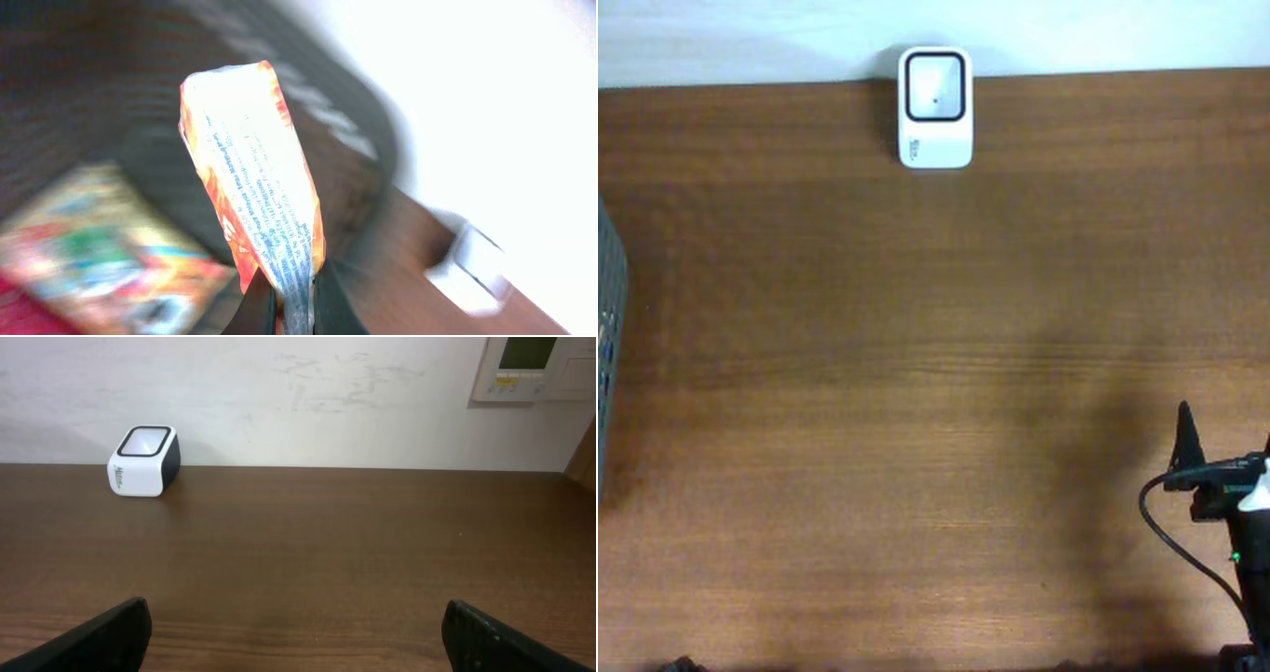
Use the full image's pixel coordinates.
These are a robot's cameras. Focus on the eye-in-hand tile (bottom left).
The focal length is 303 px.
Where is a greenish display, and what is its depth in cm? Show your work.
Pixel: (530, 364)
Endpoints: (503, 353), (550, 353)
Span in pixels = 550 - 503 = 47 px
Physical span: about 8.3 cm
Distance from the camera = focal length * physical span / span in pixels = 303 * 8.3 / 47 = 53.5 cm
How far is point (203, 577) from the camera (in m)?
0.347
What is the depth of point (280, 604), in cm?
31.4
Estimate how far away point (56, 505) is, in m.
0.482
